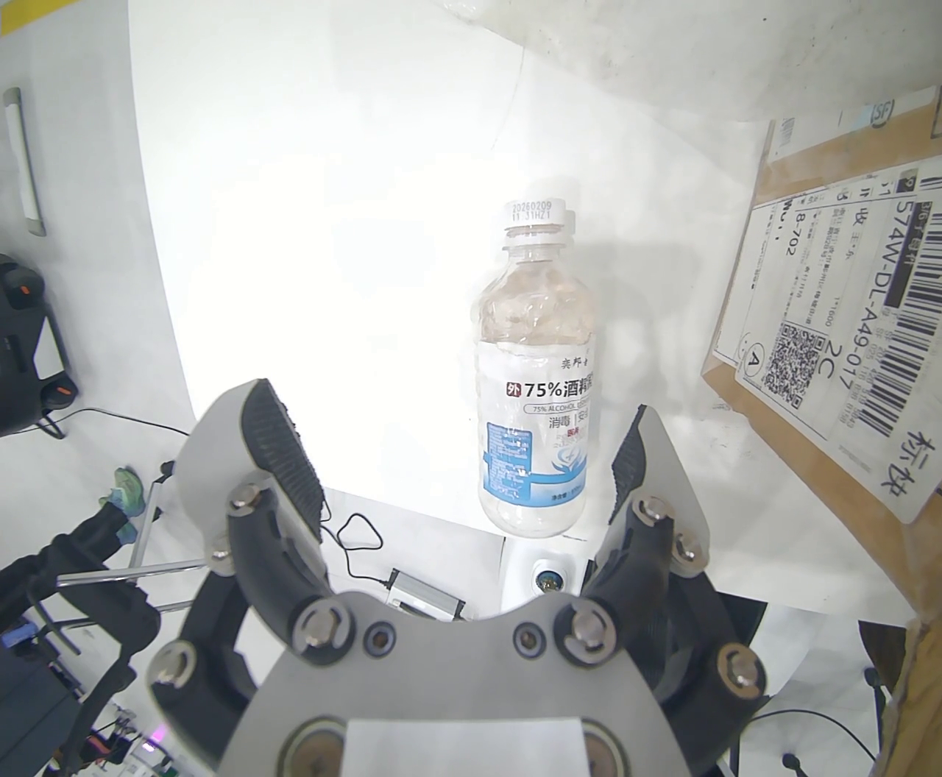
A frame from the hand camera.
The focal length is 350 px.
(1) Does the width of the bottle exceed 130 millimeters? Return a boolean.
Solution: false
(2) The bottle — real length, in mm?
Solution: about 173 millimeters
(3) Which lies at the greater depth: the white shipping label @ (839, 341) or the bottle?
Solution: the bottle
(4) The white shipping label @ (839, 341) from the bottle @ (534, 360), distance, in mm?
Solution: about 104 millimeters
